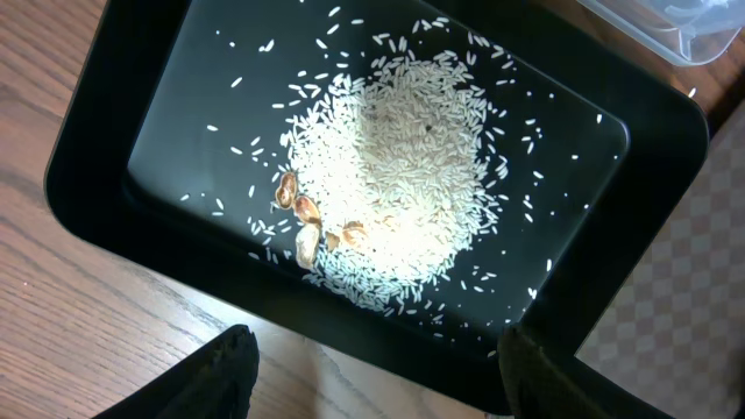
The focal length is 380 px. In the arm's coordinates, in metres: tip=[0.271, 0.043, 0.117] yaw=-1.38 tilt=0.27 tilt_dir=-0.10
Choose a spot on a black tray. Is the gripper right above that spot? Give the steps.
Black tray: at (114, 203)
Where the gripper would land: (357, 228)
Offset right in the image ~ -0.129 m
Offset up in the image ~ 0.016 m
Image right, in the arm's axes = (cos(yaw), sin(yaw)) = (cos(-1.38), sin(-1.38)) = (0.190, -0.982)
Image up, in the arm's axes = (-sin(yaw), cos(yaw)) = (0.982, 0.190)
Move = offset right * image right + offset up * image up = -0.129 * (0.190, -0.982) + 0.016 * (0.982, 0.190) = (-0.009, 0.130) m
Goal = tip + move = (0.271, 0.043) + (-0.009, 0.130) = (0.262, 0.173) m
Distance to move = sqrt((-0.009)**2 + 0.130**2) = 0.130 m
Lined up (within 0.02 m)? 0.130 >= 0.02, so no
